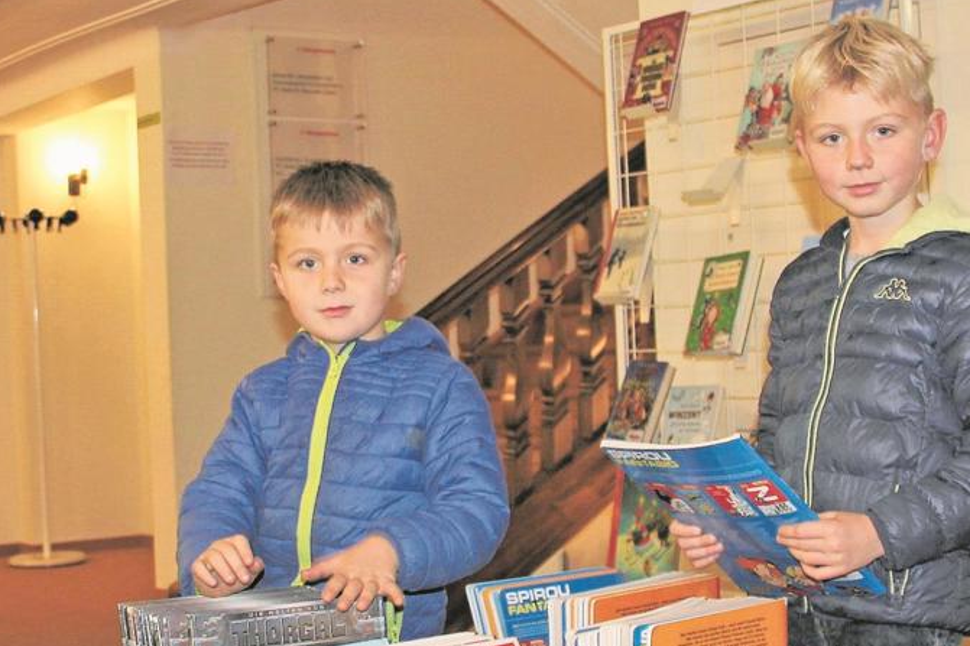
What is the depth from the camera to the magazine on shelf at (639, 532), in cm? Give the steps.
Opposite edges: (630, 479), (631, 578)
Real span across the view ≈ 25.3 cm
Span in the image = sqrt((631 - 630)^2 + (578 - 479)^2) = 99 px
Focal length ≈ 1560 px
Depth = focal length * real span / span in the image = 1560 * 25.3 / 99 = 398.7 cm
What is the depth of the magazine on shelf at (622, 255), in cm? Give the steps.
Opposite edges: (641, 206), (617, 305)
Real span across the view ≈ 25.9 cm
Span in the image = sqrt((641 - 617)^2 + (305 - 206)^2) = 102 px
Depth = focal length * real span / span in the image = 1560 * 25.9 / 102 = 396.1 cm
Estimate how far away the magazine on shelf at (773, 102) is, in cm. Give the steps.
Opposite edges: (775, 45), (758, 148)
Real span across the view ≈ 23.7 cm
Span in the image = sqrt((775 - 758)^2 + (148 - 45)^2) = 104 px
Depth = focal length * real span / span in the image = 1560 * 23.7 / 104 = 355.5 cm
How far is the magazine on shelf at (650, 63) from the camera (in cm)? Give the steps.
Opposite edges: (663, 15), (644, 116)
Real span across the view ≈ 25.5 cm
Span in the image = sqrt((663 - 644)^2 + (116 - 15)^2) = 103 px
Depth = focal length * real span / span in the image = 1560 * 25.5 / 103 = 386.2 cm
